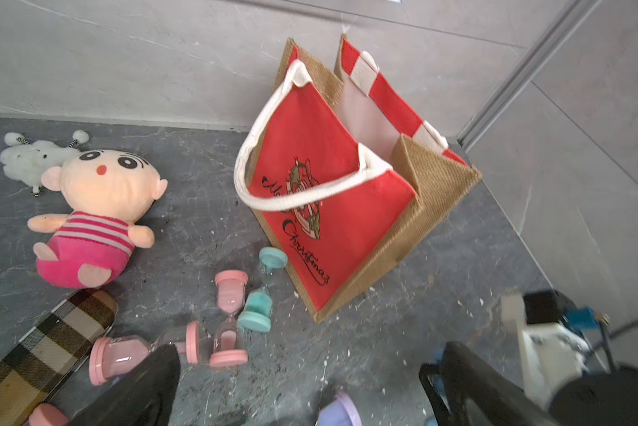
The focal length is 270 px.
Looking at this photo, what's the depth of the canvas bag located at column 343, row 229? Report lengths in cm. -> About 30.8 centimetres.
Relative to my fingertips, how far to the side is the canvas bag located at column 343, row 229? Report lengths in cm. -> 3.7 centimetres to the right.
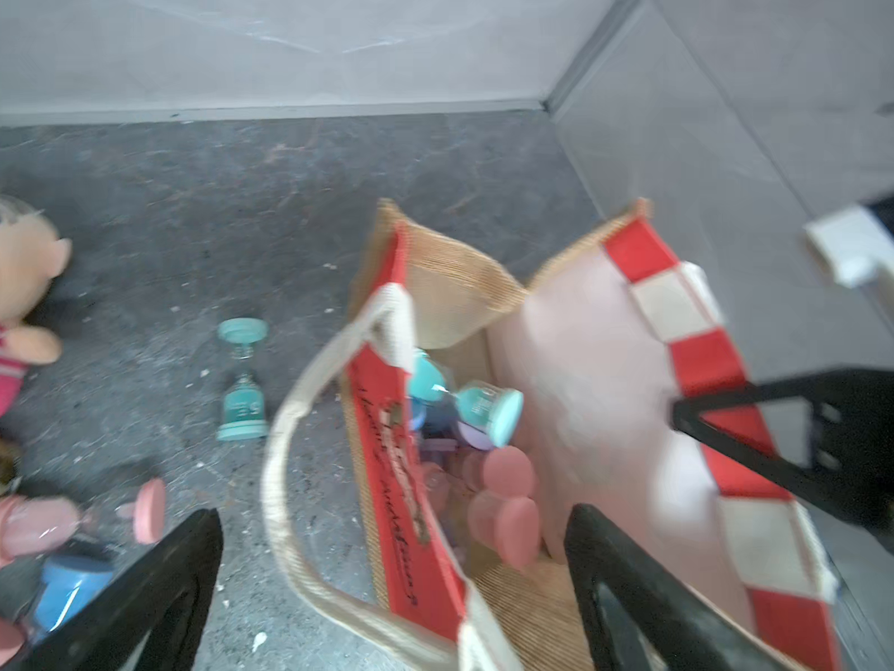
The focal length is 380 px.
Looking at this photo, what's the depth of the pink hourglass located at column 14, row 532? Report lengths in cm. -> About 26.0 centimetres.
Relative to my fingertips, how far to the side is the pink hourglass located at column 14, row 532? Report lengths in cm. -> 26.4 centimetres to the left.
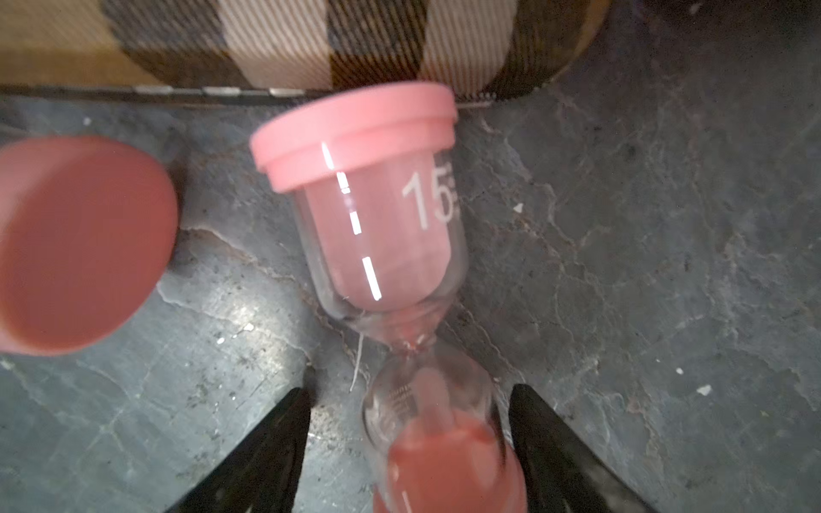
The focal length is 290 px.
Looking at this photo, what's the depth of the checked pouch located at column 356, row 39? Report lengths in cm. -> About 4.9 centimetres.
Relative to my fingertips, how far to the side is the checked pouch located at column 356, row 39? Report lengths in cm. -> 0.9 centimetres to the left.
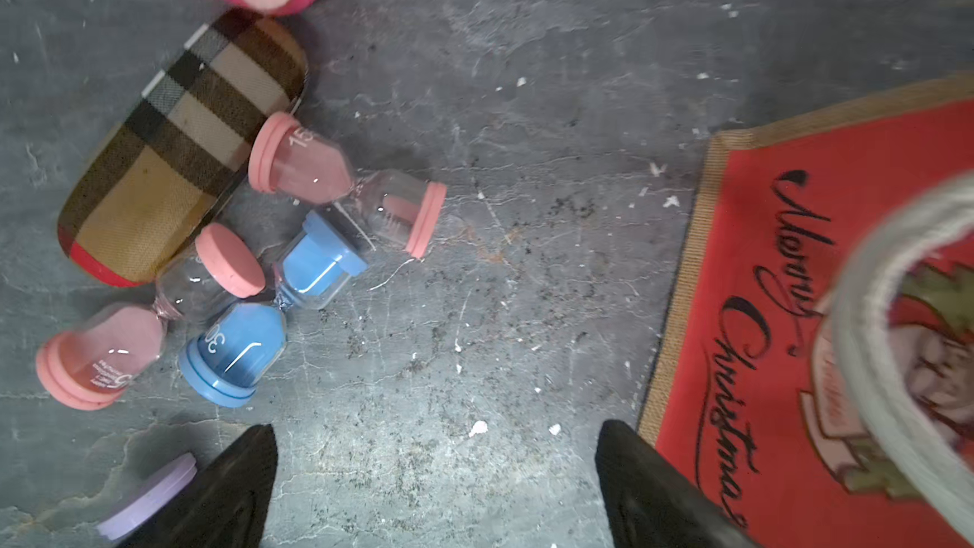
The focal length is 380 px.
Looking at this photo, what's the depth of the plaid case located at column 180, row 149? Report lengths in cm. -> About 19.4 centimetres.
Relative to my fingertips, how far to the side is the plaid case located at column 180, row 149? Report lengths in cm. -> 13.3 centimetres to the left.
